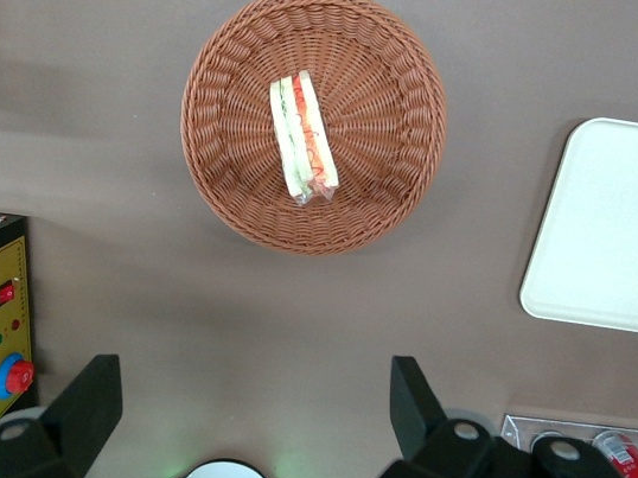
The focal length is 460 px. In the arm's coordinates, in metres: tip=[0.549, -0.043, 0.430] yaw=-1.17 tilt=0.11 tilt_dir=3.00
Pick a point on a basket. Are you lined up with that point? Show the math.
Basket: at (391, 120)
Where the gripper would land: (296, 189)
Gap right in the image ≈ 0.110 m
Gap up in the image ≈ 0.061 m
Image right, in the arm's axes = (cos(yaw), sin(yaw)) = (cos(-1.17), sin(-1.17)) = (0.390, -0.921)
Image up, in the arm's axes = (-sin(yaw), cos(yaw)) = (0.921, 0.390)
Move = gap right × image right + gap up × image up = 0.110 × (0.390, -0.921) + 0.061 × (0.921, 0.390) = (0.099, -0.078) m
Goal = tip + move = (0.549, -0.043) + (0.099, -0.078) = (0.648, -0.121) m
Distance to move = √(0.099² + (-0.078)²) = 0.126 m
Lined up (within 0.02 m)? 0.126 ≥ 0.02, so no
